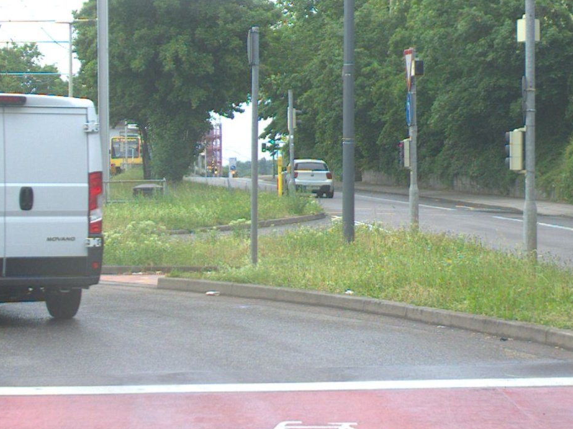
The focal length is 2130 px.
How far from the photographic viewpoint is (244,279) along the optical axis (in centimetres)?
2446

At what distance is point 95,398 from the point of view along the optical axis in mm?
14056

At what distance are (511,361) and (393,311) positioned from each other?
467 cm

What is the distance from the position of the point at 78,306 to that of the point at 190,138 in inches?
2046

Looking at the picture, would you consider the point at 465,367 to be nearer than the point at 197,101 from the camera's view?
Yes

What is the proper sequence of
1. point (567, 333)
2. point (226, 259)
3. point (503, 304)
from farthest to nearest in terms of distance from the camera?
1. point (226, 259)
2. point (503, 304)
3. point (567, 333)

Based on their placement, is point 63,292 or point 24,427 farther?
point 63,292

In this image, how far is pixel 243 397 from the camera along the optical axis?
14.2 meters

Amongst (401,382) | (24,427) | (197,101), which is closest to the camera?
(24,427)

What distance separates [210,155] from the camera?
2891 inches

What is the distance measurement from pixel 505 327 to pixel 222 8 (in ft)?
175

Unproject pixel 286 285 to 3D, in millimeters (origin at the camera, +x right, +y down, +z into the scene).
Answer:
(-2, 779, 23482)

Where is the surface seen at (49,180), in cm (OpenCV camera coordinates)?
(-222, -32, 1998)

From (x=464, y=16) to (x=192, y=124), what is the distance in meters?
10.7

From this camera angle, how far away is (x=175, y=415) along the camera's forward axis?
526 inches

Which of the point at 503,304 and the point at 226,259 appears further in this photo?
the point at 226,259

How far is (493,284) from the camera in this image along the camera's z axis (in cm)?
2156

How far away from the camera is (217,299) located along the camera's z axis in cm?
2328

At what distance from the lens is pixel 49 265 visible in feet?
65.8

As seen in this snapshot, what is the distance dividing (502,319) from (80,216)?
4.15 m

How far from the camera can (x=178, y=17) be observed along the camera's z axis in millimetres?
71588

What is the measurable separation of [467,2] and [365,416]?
2499 inches

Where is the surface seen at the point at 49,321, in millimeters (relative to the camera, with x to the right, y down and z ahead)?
(-2324, 1044, 20822)
